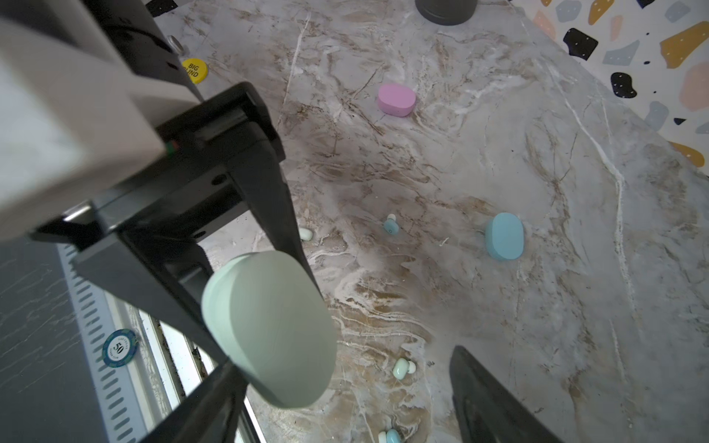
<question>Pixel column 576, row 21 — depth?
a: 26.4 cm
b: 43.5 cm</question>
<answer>b</answer>
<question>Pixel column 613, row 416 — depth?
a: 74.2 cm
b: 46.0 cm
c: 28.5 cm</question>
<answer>c</answer>
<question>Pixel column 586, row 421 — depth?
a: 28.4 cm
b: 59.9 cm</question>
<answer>a</answer>
